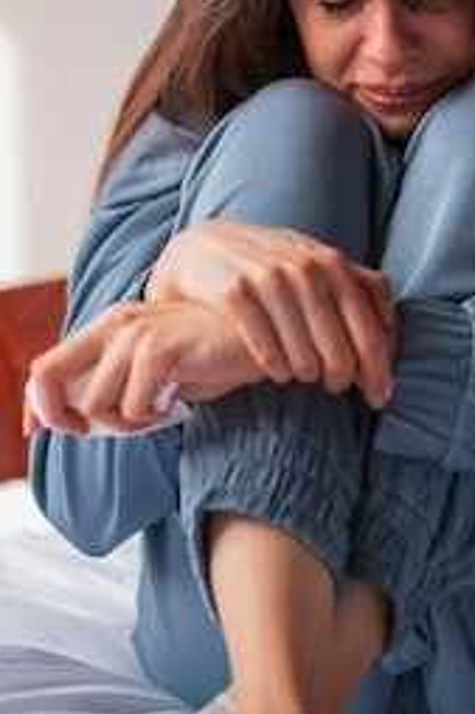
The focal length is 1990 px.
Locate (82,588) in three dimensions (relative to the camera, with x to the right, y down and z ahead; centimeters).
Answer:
(-13, 20, 171)

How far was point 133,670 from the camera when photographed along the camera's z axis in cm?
142

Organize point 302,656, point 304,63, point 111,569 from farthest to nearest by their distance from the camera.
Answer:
point 111,569
point 304,63
point 302,656

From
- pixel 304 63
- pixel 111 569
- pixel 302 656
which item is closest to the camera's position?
pixel 302 656

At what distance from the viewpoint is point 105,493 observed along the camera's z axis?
1178mm

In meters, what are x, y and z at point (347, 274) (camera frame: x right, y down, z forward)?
(0.06, -0.04, 1.04)

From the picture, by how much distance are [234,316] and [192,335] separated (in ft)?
0.08

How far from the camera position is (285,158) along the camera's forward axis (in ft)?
3.82

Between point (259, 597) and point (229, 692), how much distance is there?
0.10 metres

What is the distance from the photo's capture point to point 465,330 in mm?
1082

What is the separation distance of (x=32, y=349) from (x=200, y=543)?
4.86ft

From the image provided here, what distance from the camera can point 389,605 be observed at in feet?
3.53

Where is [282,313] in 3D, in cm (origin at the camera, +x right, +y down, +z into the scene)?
(2, -2, 101)

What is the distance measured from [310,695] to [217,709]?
0.11 metres

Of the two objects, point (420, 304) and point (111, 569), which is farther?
point (111, 569)

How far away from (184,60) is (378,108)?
15 centimetres

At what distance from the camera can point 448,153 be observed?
1185mm

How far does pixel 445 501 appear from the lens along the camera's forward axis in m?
1.08

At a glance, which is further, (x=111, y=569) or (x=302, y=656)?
(x=111, y=569)

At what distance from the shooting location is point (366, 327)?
3.36 feet

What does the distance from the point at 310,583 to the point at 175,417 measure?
0.39ft

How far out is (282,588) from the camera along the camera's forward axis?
100 centimetres

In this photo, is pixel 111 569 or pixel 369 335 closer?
pixel 369 335
